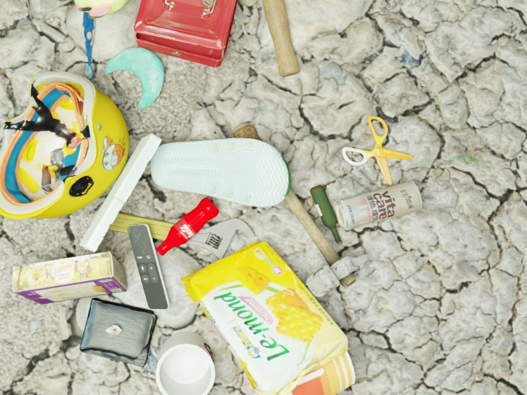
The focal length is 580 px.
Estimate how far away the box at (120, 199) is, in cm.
91.4
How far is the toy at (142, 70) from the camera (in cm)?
99.6
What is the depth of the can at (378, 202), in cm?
98.9
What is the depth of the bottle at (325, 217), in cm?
99.8
